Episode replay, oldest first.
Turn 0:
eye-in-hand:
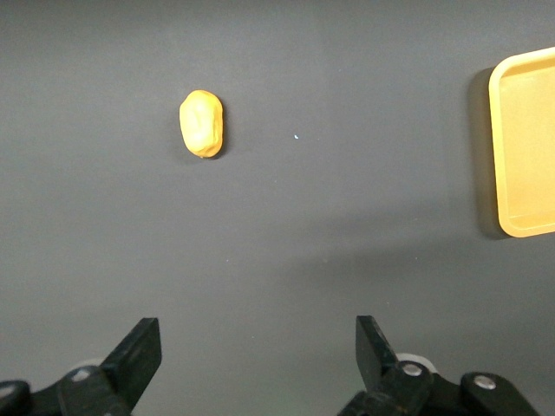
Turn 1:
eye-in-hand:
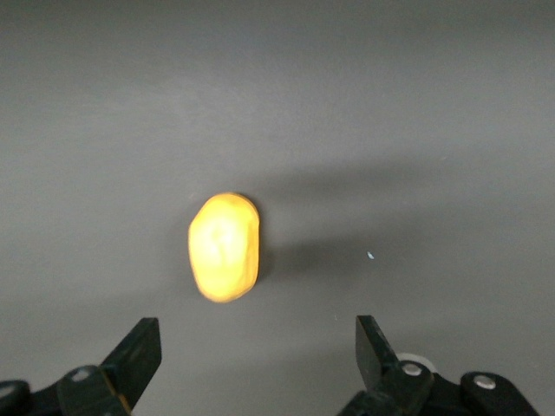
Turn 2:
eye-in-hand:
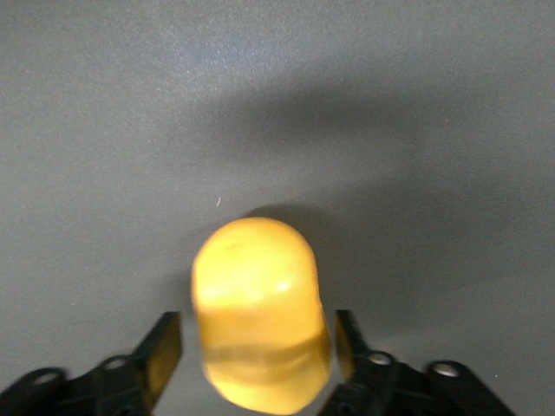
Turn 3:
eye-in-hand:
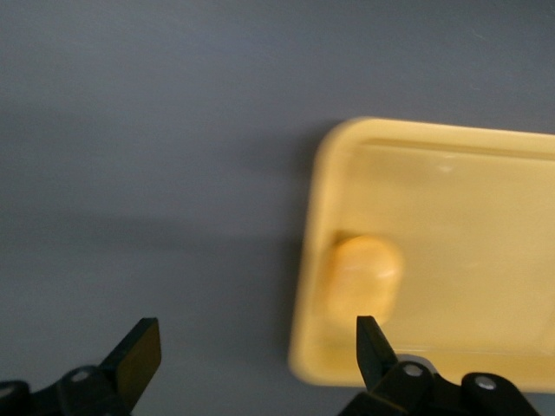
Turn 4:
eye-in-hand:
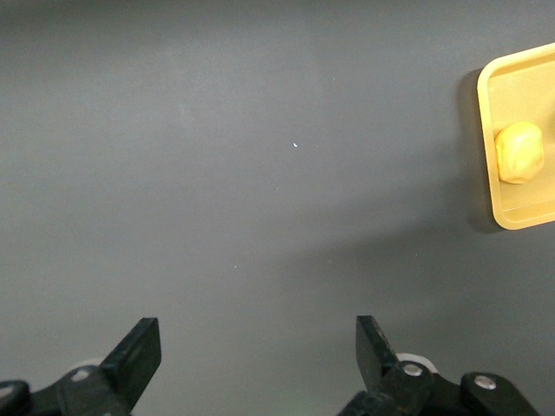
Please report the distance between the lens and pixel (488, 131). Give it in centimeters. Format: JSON {"estimate_cm": 50.1}
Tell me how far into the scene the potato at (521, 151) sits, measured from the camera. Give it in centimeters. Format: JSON {"estimate_cm": 48.7}
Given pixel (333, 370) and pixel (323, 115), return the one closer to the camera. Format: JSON {"estimate": "pixel (323, 115)"}
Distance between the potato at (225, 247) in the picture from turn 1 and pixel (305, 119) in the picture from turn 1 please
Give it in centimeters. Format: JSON {"estimate_cm": 13.1}
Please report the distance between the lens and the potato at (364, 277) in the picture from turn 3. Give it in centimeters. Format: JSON {"estimate_cm": 27.8}
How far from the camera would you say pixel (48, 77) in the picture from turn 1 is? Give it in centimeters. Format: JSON {"estimate_cm": 27.9}
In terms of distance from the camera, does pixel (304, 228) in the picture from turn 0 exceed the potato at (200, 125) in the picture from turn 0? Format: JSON {"estimate": true}
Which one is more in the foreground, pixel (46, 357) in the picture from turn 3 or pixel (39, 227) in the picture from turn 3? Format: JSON {"estimate": "pixel (39, 227) in the picture from turn 3"}
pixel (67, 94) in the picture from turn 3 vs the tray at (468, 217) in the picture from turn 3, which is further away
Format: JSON {"estimate": "tray at (468, 217) in the picture from turn 3"}
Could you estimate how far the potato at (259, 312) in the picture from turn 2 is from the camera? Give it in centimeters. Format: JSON {"estimate_cm": 12.6}
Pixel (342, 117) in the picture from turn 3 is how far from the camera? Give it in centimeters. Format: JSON {"estimate_cm": 27.6}
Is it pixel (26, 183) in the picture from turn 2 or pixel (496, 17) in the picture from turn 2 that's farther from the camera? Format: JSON {"estimate": "pixel (26, 183) in the picture from turn 2"}
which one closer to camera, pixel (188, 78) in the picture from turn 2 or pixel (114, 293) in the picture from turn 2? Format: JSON {"estimate": "pixel (188, 78) in the picture from turn 2"}
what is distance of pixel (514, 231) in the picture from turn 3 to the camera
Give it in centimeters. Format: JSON {"estimate_cm": 32.0}
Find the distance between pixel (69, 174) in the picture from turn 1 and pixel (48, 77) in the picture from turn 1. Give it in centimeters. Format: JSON {"estimate_cm": 8.1}
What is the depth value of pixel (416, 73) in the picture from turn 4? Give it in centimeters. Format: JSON {"estimate_cm": 50.7}
